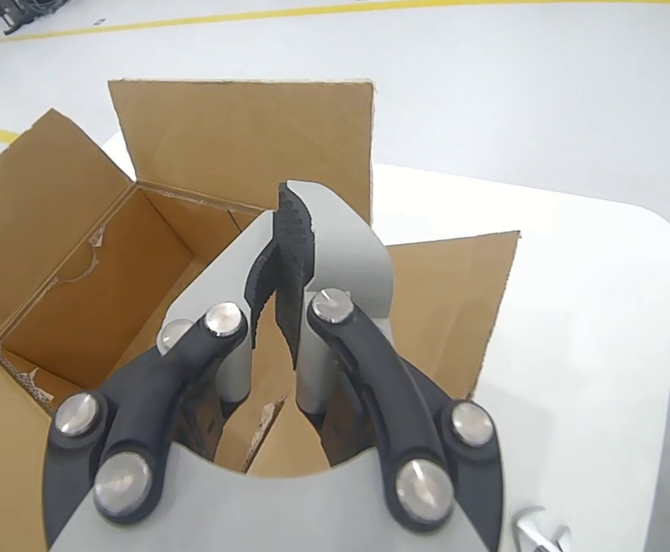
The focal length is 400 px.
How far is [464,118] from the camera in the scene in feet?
4.793

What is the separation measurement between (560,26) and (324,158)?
6.176ft

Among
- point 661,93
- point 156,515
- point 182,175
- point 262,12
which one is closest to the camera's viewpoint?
point 156,515

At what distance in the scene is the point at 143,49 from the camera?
248.5 cm

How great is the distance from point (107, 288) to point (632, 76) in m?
1.771

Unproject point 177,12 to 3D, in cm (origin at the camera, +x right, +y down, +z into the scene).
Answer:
(-121.3, -201.2, 269.2)

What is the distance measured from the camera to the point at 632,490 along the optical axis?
34.7 centimetres

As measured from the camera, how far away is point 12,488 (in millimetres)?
262

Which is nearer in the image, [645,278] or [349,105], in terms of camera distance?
[349,105]

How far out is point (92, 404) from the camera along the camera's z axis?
7.0 centimetres

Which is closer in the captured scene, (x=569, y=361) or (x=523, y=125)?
(x=569, y=361)

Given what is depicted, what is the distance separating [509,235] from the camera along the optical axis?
8.99 inches

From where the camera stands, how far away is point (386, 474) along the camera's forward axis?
0.070m

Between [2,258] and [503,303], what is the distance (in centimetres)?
51.5

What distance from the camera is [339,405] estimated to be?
0.096m

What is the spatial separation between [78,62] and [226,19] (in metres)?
1.279

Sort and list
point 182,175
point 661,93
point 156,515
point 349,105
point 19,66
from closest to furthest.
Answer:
1. point 156,515
2. point 349,105
3. point 182,175
4. point 661,93
5. point 19,66

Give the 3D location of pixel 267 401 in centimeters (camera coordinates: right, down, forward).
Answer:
(-7.6, 13.5, 44.5)

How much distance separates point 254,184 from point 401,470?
0.321 meters

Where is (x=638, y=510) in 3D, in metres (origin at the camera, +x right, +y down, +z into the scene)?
(0.232, 0.180, 0.340)

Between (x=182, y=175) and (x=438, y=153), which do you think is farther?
(x=438, y=153)

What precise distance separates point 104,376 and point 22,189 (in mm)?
256

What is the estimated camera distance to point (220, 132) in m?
0.341
